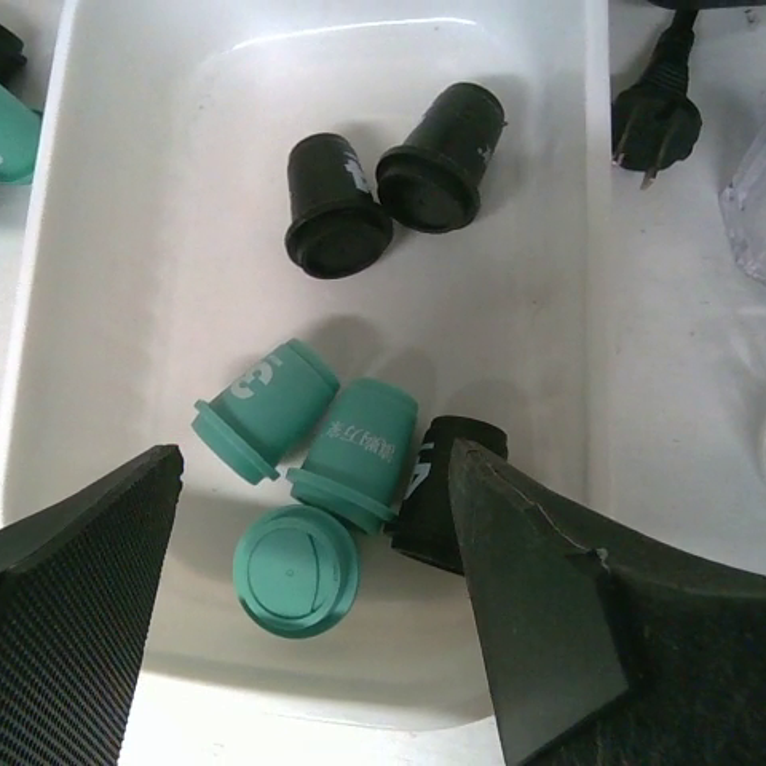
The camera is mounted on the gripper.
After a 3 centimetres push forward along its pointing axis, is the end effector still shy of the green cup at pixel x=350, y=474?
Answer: No
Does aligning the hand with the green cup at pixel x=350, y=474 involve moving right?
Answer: Yes
